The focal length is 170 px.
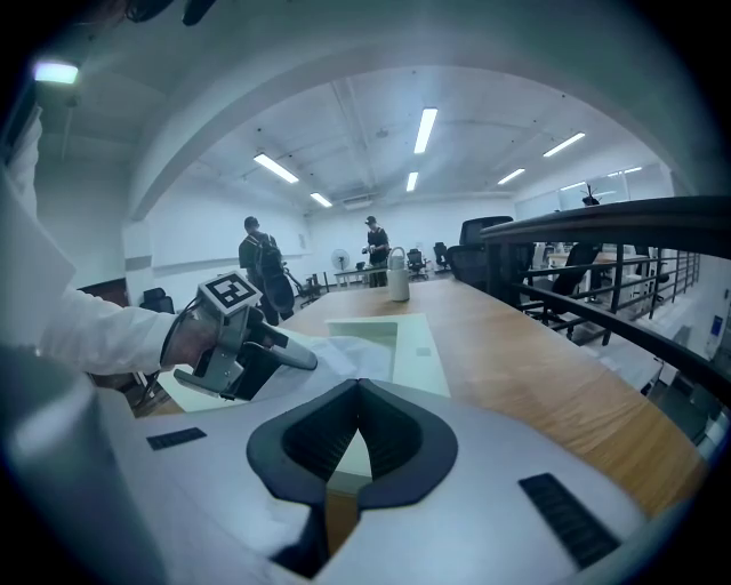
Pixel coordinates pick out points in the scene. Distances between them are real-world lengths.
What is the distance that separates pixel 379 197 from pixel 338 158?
206.7cm

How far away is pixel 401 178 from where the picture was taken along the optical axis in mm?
4590

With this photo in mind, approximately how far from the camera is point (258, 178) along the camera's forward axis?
292.0cm

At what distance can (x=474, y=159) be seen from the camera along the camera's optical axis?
3447 millimetres

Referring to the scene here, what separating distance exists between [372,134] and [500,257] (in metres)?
3.54

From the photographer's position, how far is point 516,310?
0.39 m

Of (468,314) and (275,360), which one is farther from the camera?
(468,314)

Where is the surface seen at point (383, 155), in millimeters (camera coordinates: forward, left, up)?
(3372, -442, 3201)

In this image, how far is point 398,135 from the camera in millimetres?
2705

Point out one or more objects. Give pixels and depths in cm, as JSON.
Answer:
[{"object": "folder", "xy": [416, 343], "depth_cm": 24.9}]

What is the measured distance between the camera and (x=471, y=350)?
288mm

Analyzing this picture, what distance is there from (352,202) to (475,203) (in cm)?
393.8

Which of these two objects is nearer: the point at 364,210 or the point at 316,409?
the point at 316,409

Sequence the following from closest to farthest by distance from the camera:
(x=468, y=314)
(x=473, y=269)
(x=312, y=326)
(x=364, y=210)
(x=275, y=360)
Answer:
1. (x=275, y=360)
2. (x=468, y=314)
3. (x=312, y=326)
4. (x=473, y=269)
5. (x=364, y=210)

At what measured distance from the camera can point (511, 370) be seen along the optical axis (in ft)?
0.68

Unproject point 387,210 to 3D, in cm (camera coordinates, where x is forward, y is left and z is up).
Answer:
(509.5, -74.2, 261.8)

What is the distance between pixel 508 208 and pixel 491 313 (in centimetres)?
659.5

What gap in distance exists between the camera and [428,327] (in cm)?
29.4
